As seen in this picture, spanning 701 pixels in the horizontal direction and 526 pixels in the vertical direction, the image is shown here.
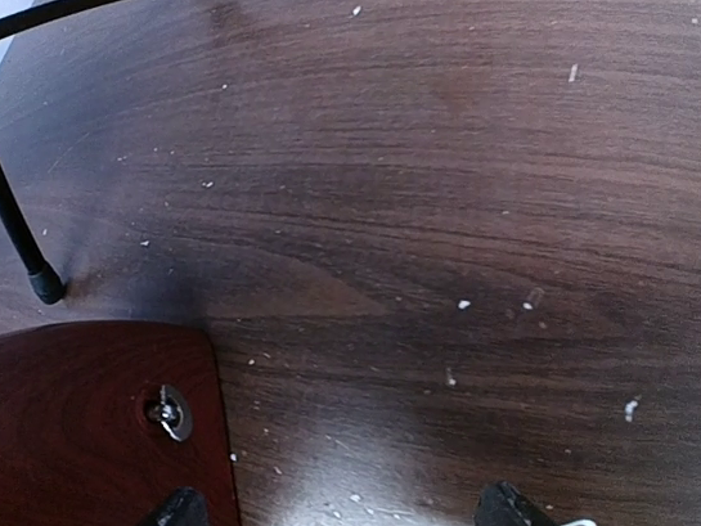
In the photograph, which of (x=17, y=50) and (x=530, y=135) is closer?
(x=530, y=135)

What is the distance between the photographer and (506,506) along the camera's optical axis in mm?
76

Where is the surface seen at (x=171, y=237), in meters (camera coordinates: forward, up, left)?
(0.201, 0.013, 0.087)

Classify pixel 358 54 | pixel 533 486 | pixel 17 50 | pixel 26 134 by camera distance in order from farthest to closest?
pixel 17 50 → pixel 26 134 → pixel 358 54 → pixel 533 486

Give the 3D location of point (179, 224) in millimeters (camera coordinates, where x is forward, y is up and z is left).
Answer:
(201, 19, 83)

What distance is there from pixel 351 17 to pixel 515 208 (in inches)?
4.97

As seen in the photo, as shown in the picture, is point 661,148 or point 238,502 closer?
point 661,148

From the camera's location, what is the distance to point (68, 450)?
10.1 cm

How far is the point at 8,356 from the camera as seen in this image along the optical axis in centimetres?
9.6

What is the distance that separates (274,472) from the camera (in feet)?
0.502

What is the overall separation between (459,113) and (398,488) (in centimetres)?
13.9

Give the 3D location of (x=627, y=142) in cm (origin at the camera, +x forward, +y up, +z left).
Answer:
(13.2, 4.4, -10.0)

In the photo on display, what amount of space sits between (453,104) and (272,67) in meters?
0.097

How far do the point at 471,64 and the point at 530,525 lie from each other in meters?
0.162

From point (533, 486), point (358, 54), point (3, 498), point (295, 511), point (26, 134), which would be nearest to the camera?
point (3, 498)

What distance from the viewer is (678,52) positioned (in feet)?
0.423

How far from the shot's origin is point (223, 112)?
0.684ft

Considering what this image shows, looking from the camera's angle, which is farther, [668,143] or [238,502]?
[238,502]

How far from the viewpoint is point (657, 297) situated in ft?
0.386

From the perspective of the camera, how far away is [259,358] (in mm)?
167

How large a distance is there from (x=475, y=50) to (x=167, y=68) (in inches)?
7.35

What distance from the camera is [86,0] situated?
0.603 feet

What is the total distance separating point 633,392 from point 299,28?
0.715 ft
